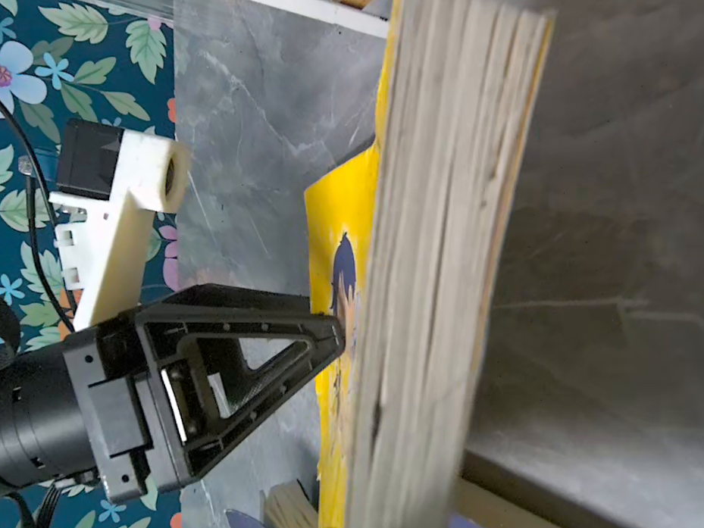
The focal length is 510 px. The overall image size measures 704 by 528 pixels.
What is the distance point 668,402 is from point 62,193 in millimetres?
240

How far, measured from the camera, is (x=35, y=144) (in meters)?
0.619

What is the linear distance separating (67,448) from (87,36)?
592mm

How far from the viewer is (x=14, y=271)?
59.5 centimetres

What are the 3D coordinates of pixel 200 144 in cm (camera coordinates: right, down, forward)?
(-15.1, -11.4, 52.8)

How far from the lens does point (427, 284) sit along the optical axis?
0.249 feet

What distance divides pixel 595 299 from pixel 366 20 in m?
0.150

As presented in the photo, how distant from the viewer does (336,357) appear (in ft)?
0.744

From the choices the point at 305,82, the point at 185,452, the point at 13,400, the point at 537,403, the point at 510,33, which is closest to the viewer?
the point at 510,33

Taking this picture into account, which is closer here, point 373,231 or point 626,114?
point 373,231

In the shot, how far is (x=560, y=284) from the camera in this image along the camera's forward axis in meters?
0.165

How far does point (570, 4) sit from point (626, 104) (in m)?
0.040

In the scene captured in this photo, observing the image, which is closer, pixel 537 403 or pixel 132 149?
pixel 537 403

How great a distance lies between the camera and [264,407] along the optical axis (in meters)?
0.217

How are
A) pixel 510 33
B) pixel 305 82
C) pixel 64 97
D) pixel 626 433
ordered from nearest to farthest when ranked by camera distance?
pixel 510 33, pixel 626 433, pixel 305 82, pixel 64 97

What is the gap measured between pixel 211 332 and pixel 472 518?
0.384 ft

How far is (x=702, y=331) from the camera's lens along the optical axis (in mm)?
129

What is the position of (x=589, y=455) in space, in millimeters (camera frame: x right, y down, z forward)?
(74, 56, 155)

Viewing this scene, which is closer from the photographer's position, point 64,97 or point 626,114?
point 626,114

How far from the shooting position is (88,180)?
0.744ft

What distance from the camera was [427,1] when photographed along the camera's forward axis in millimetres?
69

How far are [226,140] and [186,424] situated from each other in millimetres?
306

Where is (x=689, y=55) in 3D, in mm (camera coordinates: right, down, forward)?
(90, -52, 132)
